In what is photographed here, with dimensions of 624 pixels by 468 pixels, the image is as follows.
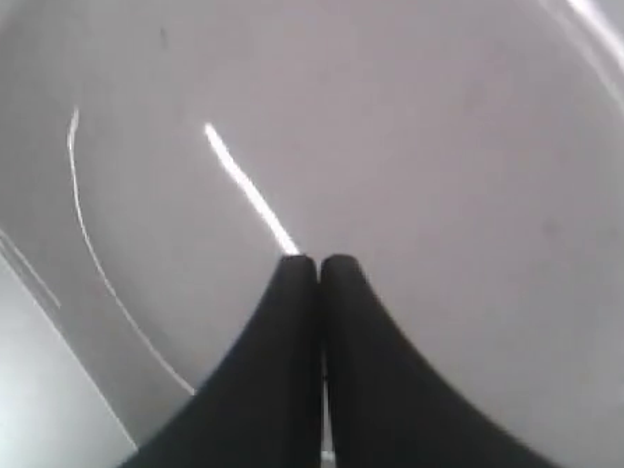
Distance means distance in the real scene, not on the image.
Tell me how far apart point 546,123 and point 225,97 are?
11.0 cm

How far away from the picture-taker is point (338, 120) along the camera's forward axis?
0.227 m

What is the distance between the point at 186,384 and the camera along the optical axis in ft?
0.927

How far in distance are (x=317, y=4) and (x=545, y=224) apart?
3.94 inches

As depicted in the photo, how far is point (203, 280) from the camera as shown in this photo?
26.7 centimetres

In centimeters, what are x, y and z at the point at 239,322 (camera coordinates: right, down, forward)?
(-2.7, 3.3, 26.4)

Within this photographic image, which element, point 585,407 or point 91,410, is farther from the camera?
point 91,410

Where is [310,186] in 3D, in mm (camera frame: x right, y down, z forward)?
(0, -16, 237)

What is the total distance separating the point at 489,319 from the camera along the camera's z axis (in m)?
0.222

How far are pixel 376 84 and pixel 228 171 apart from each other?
6.6 centimetres

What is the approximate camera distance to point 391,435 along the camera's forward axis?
79 millimetres

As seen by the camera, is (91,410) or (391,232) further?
(91,410)

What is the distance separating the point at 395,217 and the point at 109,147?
0.121 metres

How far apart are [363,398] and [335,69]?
0.514 feet

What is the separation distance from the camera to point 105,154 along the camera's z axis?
10.79 inches

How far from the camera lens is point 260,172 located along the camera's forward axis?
0.245 m

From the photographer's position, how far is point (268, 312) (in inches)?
4.36

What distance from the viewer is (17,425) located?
33.4cm

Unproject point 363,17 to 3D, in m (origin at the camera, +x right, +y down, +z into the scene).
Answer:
(0.017, -0.070, 0.216)

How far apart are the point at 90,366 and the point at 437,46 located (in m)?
0.201

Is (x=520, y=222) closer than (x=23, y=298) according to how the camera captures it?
Yes
